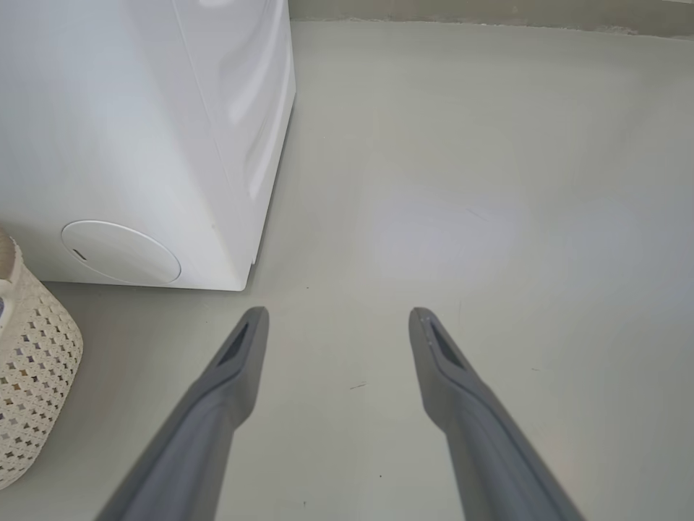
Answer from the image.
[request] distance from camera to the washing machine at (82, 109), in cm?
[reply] 19.2 centimetres.
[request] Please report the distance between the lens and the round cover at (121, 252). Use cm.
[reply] 31.2 centimetres.
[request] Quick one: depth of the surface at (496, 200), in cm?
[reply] 47.6 centimetres.
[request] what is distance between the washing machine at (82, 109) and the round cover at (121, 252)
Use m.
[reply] 0.154 metres.
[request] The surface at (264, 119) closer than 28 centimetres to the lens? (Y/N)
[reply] N.
